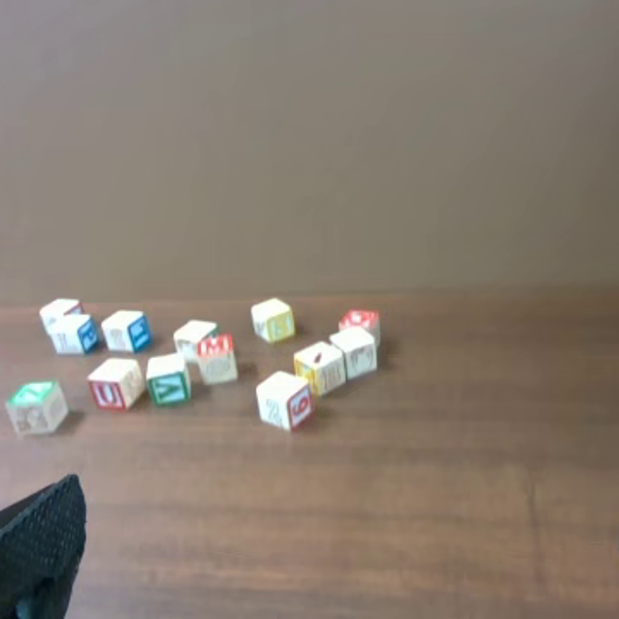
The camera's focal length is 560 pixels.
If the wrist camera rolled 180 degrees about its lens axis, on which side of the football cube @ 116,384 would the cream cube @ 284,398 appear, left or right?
left
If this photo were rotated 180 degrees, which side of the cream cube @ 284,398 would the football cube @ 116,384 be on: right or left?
right
